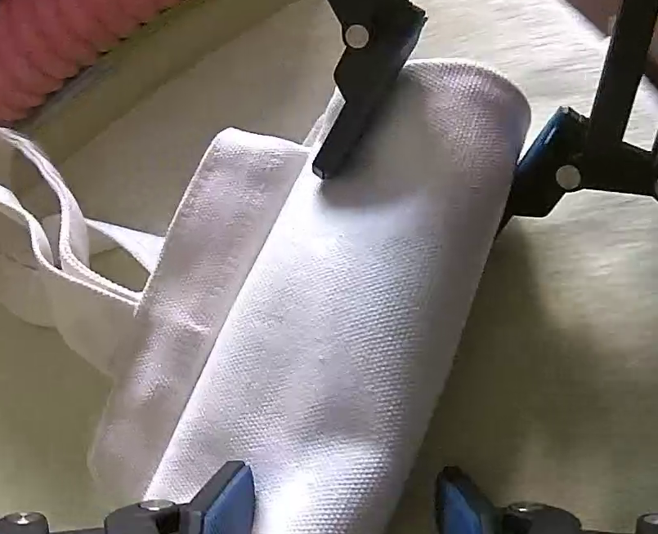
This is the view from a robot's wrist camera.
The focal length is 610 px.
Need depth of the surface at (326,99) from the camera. Around 27.8 cm
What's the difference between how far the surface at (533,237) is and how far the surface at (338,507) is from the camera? Around 5.9 cm
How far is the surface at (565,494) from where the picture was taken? Around 14.8 cm
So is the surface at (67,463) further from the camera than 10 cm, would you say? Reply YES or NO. YES
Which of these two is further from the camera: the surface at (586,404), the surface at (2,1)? The surface at (2,1)
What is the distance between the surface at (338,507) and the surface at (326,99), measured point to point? Around 19.6 cm
